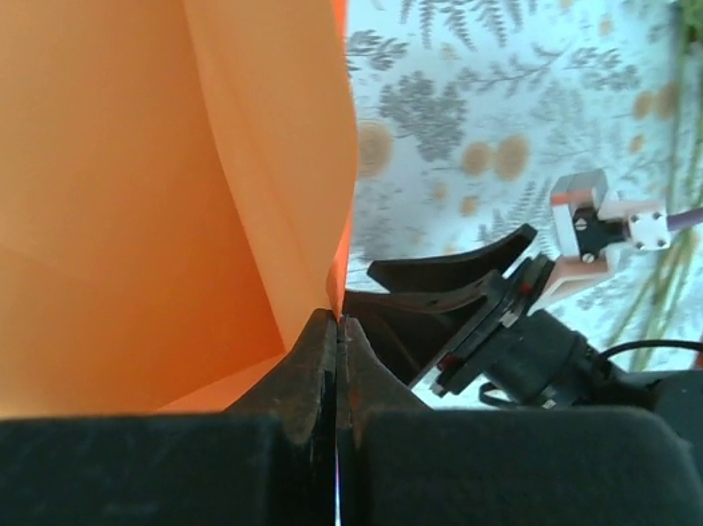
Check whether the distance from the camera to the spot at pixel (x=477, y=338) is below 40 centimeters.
yes
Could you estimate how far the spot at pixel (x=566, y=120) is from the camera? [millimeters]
Close to 468 millimeters.
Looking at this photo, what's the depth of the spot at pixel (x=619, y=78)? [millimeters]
486 millimeters or so.
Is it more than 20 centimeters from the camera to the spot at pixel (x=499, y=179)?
yes
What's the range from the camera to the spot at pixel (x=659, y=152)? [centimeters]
56.2 centimeters from the camera.
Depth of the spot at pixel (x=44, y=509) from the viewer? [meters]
The spot at pixel (x=44, y=509) sits about 0.030 meters away.
